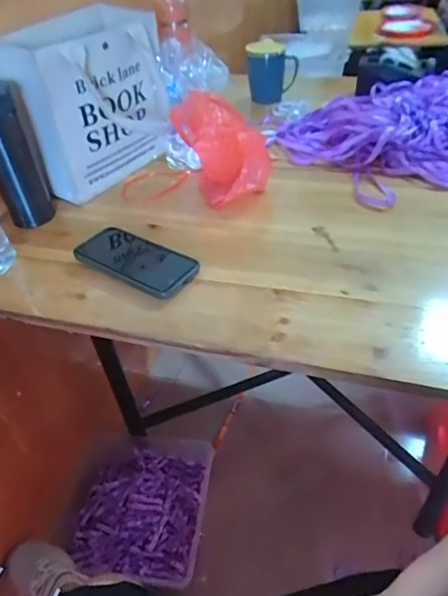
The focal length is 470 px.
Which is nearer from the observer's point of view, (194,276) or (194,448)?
(194,276)

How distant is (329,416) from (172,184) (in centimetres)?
76.0

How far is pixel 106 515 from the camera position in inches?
39.53

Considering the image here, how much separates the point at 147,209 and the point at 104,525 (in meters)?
0.685

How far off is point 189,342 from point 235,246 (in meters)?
0.185

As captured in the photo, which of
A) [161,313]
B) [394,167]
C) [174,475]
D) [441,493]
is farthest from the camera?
[174,475]

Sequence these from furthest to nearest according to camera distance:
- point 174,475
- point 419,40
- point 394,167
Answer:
1. point 419,40
2. point 174,475
3. point 394,167

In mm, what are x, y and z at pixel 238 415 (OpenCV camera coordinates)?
(36, 300, 1198)

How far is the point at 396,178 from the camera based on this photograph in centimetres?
73.4

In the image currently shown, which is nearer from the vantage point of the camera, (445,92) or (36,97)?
(36,97)

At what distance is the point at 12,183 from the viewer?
681mm

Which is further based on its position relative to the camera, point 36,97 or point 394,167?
point 394,167

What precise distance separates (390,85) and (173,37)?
461mm

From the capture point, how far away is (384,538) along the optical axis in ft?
3.472

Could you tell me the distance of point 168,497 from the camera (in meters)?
1.046

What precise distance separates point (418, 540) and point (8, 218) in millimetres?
1069

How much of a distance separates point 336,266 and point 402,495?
2.496 ft

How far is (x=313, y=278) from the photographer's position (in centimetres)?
58.1

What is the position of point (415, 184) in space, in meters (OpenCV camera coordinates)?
(0.293, -0.173, 0.716)

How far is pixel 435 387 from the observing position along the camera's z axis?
1.483 ft

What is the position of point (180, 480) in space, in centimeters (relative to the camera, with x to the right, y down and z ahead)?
(-9.9, 41.8, 107.2)

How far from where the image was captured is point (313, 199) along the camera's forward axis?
725 millimetres

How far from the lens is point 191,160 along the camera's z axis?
0.812 metres
